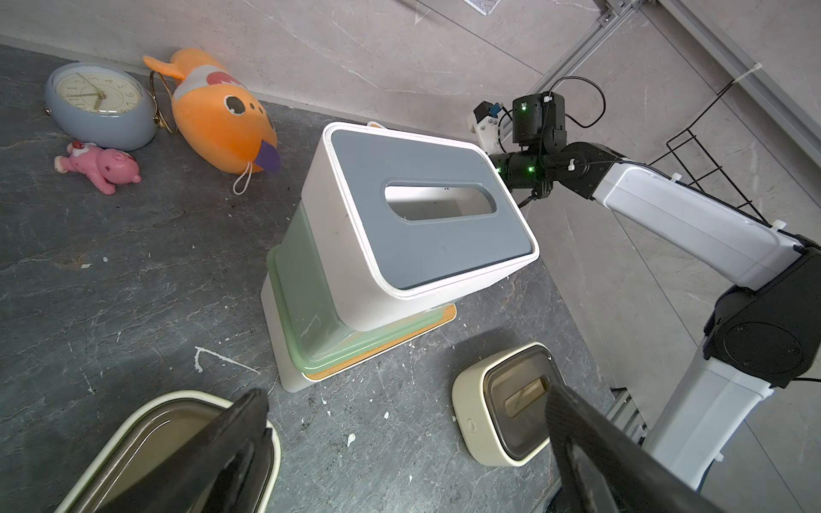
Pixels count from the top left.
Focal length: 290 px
With the camera turned upside down around its lens axis, which side of the grey lid at (426, 250) would the pink toy at (104, 164) be on, right or left?
[a] right
[b] left
[a]

Treating the image as a 2D array with row 0 at the bottom, is the pink toy at (104, 164) in a higher-numbered row than the grey lid at (426, 250)?
[a] yes
[b] no
[a]

Is the sign of range_to(the grey lid at (426, 250)) minus range_to(the pink toy at (104, 164)) positive or negative?
[a] positive
[b] negative
[b]

Pushing the grey lid at (426, 250) in a straight line until it touches the pink toy at (104, 164): which way does the grey lid at (426, 250) travel in the camera's view, left or right?
[a] left
[b] right
[a]

